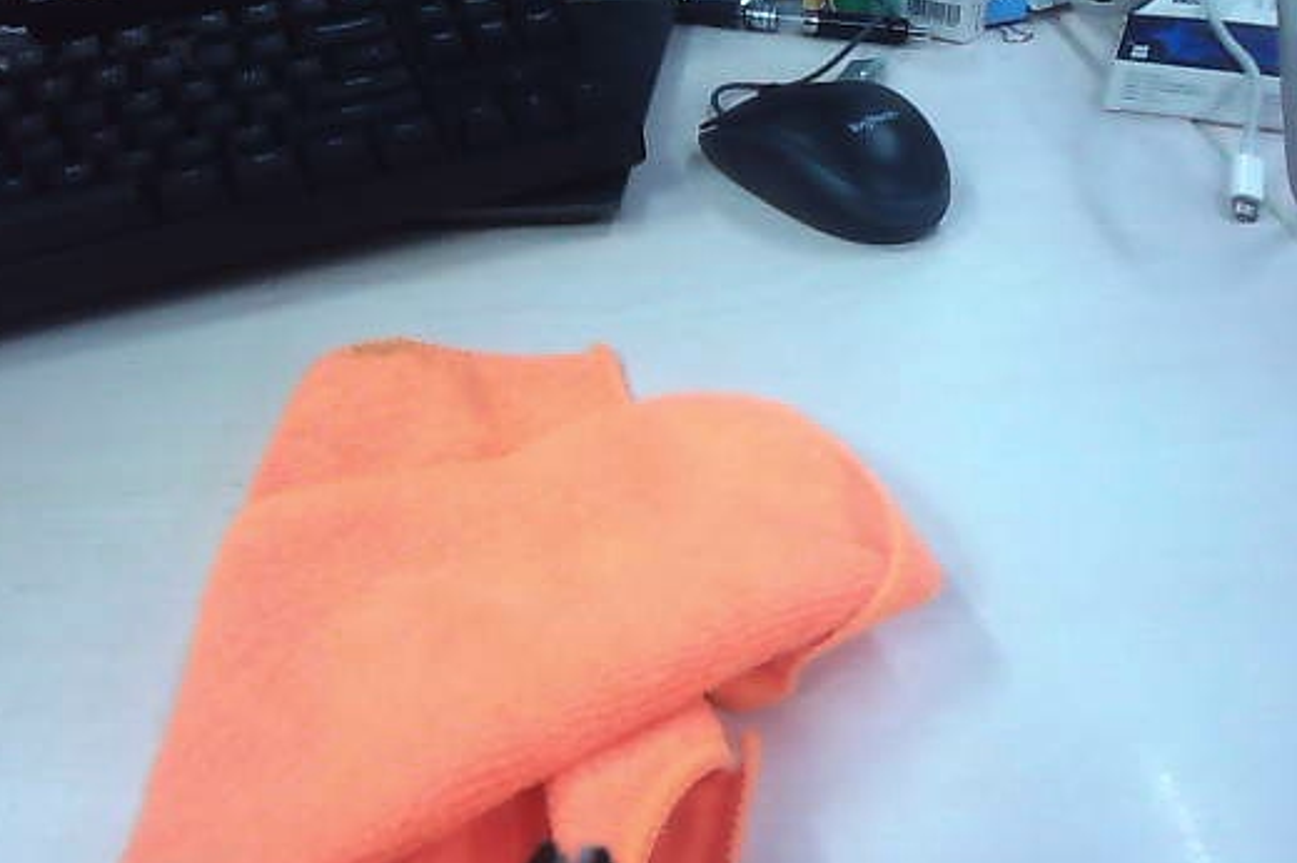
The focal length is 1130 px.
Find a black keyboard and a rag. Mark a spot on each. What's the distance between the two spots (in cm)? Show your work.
Black keyboard: at (215, 106), depth: about 40.4 cm
Rag: at (540, 632), depth: about 22.5 cm
Difference across the image: about 20.5 cm
Depth difference = 40.4 - 22.5 = 17.9 cm
Straight-line distance = sqrt(difference across the image^2 + depth difference^2) = sqrt(20.5^2 + 17.9^2) = 27.2 cm
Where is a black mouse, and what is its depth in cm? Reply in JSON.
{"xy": [834, 155], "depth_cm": 39.2}
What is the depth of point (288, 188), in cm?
37.8
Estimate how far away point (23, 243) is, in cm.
36.0
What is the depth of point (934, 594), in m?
0.269
